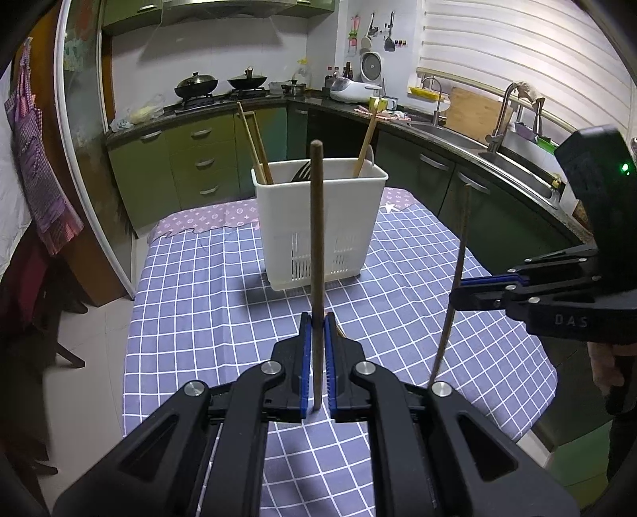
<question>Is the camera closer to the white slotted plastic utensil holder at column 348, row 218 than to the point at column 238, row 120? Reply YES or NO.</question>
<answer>YES.</answer>
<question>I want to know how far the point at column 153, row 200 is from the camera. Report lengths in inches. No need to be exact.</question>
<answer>55 in.</answer>
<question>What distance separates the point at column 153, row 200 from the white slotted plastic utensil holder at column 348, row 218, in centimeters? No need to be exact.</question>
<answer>166 cm.</answer>
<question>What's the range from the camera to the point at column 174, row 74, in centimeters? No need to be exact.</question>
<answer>124 cm.</answer>
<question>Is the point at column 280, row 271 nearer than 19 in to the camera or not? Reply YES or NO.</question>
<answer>YES.</answer>
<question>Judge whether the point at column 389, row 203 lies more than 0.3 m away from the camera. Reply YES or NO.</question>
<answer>YES.</answer>
